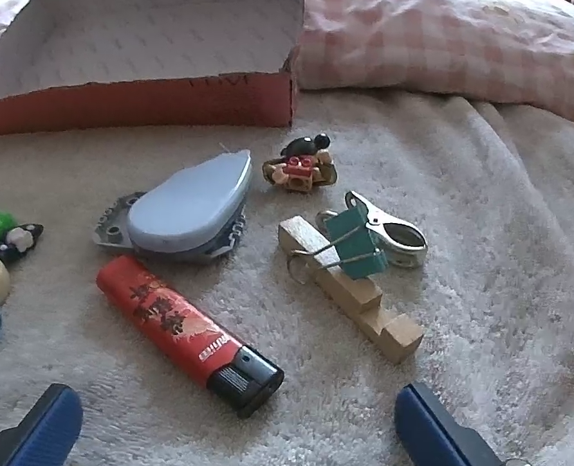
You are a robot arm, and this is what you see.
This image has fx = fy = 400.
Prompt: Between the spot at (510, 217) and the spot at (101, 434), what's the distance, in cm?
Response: Around 20.2cm

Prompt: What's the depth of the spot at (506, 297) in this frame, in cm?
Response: Around 15.2cm

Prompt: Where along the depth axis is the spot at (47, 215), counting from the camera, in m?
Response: Around 0.189m

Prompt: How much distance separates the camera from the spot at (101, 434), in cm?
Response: Around 10.2cm

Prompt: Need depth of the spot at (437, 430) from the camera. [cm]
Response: Around 8.5cm

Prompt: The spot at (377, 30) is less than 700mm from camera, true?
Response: Yep

